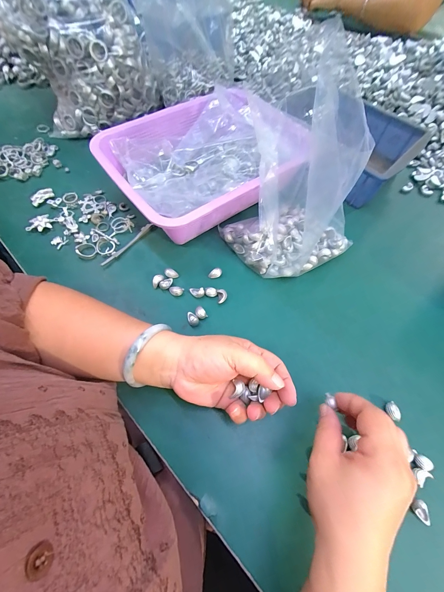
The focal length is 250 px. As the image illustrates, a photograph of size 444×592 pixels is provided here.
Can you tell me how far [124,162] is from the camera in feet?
1.308

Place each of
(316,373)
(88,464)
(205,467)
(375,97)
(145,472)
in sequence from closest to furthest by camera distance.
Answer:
(88,464)
(145,472)
(205,467)
(316,373)
(375,97)

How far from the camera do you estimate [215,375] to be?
22.4cm

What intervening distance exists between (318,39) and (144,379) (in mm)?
1001

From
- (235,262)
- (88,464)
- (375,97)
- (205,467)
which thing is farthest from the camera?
(375,97)

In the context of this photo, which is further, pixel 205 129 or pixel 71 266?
pixel 205 129

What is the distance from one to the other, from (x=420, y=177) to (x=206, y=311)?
1.590ft

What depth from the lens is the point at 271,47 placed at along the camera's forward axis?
2.176 feet

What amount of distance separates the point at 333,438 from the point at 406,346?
0.188 m

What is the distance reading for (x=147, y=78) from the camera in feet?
1.484

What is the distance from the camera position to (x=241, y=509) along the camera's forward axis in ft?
0.789

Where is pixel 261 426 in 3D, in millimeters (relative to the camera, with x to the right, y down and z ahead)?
(44, 145, 278)

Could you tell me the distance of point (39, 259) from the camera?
358 millimetres

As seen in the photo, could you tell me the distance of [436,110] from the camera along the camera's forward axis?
49.1cm

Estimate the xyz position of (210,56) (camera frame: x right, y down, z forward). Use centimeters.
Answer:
(-2.1, -45.9, 48.2)

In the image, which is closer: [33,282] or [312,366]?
[33,282]

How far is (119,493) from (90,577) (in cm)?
4.2

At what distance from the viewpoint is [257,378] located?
219mm

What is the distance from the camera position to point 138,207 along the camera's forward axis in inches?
12.29

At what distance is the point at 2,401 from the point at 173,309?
20.1 centimetres

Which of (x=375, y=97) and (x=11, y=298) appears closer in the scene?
(x=11, y=298)

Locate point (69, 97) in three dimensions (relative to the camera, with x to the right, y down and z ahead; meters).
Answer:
(-0.266, -0.345, 0.438)

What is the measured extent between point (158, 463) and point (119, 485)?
0.089 meters
